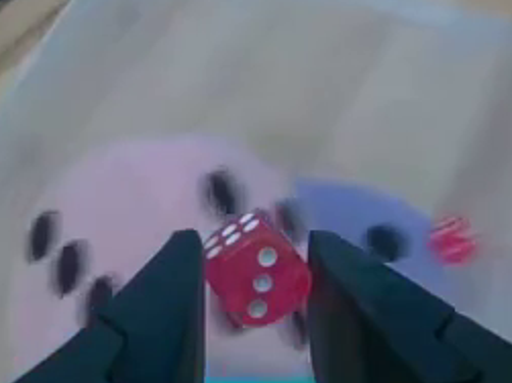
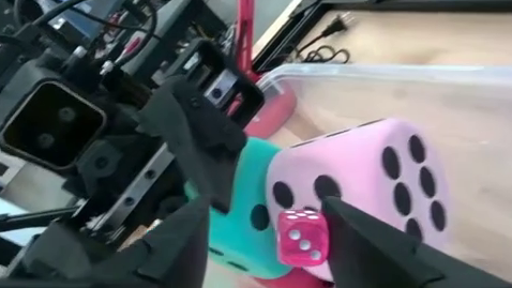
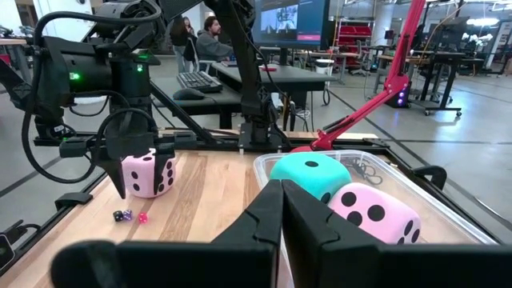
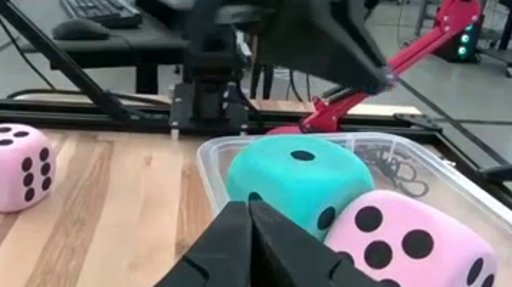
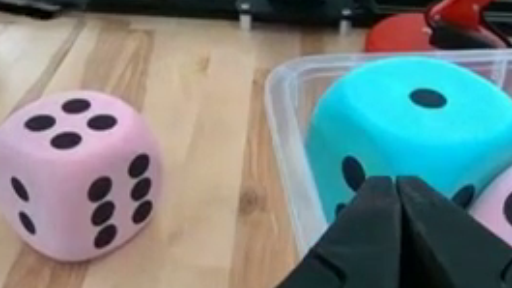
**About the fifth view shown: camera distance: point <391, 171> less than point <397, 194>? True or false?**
False.

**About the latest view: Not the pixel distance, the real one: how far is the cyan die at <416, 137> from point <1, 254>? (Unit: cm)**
Approximately 28.6 centimetres.

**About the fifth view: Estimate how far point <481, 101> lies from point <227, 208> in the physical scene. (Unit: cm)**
Approximately 22.8 centimetres.

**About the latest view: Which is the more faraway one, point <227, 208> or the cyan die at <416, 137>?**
Point <227, 208>.

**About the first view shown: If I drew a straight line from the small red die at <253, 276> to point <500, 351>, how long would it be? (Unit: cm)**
Approximately 4.3 centimetres.

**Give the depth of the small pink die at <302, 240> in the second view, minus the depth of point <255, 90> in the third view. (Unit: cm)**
-57.1 centimetres.

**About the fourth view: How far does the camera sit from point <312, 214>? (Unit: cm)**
Approximately 30.1 centimetres.

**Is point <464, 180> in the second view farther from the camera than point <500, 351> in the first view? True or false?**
True.

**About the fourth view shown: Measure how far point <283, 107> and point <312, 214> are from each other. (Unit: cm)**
Approximately 56.0 centimetres.

